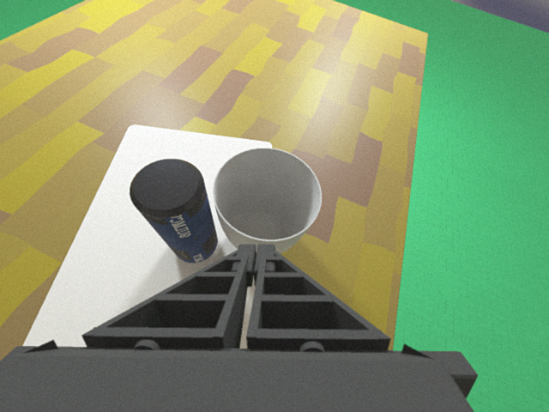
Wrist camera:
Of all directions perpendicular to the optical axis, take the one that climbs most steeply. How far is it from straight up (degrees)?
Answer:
around 61 deg
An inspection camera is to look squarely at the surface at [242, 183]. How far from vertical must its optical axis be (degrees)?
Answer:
around 83 deg
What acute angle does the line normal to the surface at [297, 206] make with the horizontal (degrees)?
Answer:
around 10 deg
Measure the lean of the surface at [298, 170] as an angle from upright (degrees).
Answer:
around 1 deg
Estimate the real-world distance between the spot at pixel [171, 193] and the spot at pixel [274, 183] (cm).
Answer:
around 13.6 centimetres
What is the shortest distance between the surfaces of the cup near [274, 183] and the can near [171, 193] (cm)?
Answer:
around 0.4 centimetres
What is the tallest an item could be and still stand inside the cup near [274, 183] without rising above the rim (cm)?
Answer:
around 10.6 centimetres
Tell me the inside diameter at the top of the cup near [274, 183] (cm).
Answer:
around 9.7 centimetres
